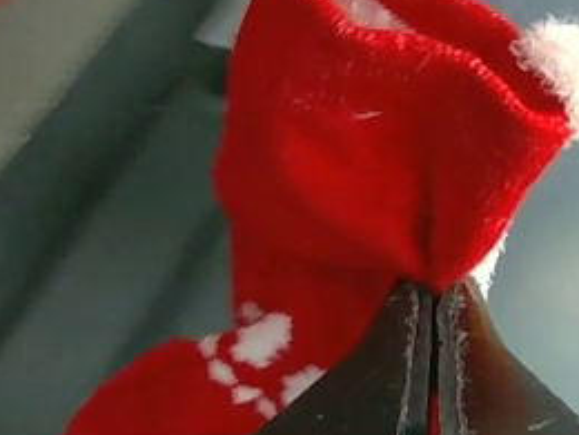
Tell me how far into the scene the red sock @ <355, 128> sits, measured from the camera. -> approximately 5.3 inches
Please compare the point at <457, 63> and the point at <457, 431> and say which is nearer to the camera. -> the point at <457, 431>
Determine whether the point at <16, 230> or the point at <548, 315> is closer to the camera. -> the point at <16, 230>
